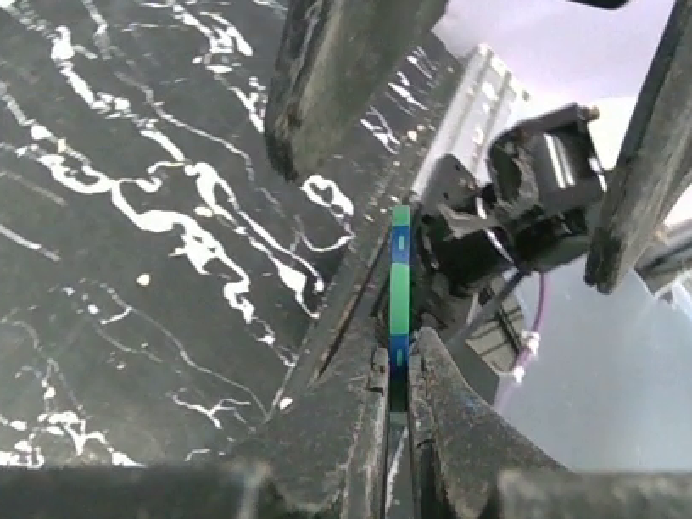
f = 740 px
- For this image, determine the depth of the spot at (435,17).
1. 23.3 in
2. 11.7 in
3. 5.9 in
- 3. 5.9 in
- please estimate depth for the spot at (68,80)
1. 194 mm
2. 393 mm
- 2. 393 mm
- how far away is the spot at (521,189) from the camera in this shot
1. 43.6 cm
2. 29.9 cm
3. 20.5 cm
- 1. 43.6 cm
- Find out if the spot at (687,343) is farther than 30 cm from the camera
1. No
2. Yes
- 2. Yes
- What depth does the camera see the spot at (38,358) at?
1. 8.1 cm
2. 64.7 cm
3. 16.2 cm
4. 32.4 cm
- 4. 32.4 cm
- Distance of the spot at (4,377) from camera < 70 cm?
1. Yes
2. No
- 1. Yes
